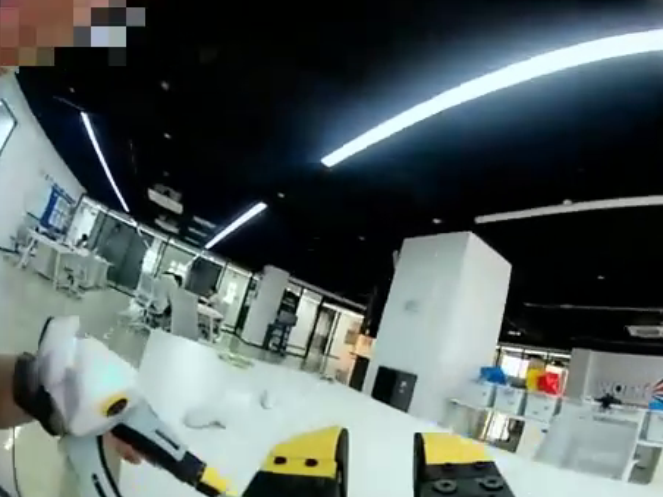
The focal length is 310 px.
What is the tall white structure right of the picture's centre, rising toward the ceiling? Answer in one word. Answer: Pillar
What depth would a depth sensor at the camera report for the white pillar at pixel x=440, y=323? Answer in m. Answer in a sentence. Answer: It's about 2.92 meters away.
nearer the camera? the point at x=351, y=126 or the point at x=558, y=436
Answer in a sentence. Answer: The point at x=558, y=436 is nearer the lens.
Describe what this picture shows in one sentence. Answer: A tilted view of a large open office with desks, chairs and strip lights, with yellow and black gripper jaws at the bottom edge and a hand-held device at the lower left.
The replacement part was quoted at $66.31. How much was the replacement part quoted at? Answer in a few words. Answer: $66.31
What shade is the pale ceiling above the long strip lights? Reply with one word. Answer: Black
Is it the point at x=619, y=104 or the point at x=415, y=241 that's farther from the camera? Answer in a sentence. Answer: The point at x=415, y=241 is further away.
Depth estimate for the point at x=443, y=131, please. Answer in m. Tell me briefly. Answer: Around 2.29 meters.
